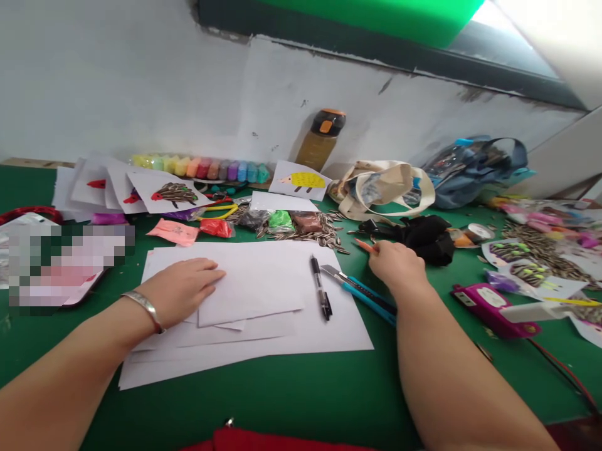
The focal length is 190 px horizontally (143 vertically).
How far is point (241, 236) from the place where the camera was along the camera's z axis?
355 mm

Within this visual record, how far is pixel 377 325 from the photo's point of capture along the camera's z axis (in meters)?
0.310

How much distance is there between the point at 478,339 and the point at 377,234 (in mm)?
259

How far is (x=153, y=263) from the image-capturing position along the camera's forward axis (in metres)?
0.269

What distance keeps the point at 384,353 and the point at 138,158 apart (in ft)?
2.066

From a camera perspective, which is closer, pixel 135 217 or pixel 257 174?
pixel 135 217

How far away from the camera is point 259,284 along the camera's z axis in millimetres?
294

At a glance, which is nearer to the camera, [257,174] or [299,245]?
[299,245]

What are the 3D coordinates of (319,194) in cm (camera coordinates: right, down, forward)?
(4.4, -10.9, 52.8)

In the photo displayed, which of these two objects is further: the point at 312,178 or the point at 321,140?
the point at 312,178

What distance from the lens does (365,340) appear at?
28.9 cm

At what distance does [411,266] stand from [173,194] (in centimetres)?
43.7

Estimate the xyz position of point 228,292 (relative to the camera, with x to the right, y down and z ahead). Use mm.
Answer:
(-106, 130, 267)

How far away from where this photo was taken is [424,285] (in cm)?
31.0

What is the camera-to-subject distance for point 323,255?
1.264 ft

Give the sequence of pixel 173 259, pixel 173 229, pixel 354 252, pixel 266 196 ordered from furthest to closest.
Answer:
pixel 266 196 → pixel 354 252 → pixel 173 229 → pixel 173 259

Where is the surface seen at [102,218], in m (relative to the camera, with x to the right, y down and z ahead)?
(-0.341, -0.015, 0.276)

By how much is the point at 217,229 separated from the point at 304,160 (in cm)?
31.1

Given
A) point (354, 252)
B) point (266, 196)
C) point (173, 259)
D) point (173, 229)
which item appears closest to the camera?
point (173, 259)

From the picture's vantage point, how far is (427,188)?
52.7 centimetres

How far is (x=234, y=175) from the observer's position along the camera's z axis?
46.1 centimetres

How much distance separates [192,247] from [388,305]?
340 mm

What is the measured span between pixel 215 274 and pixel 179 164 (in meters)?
0.360
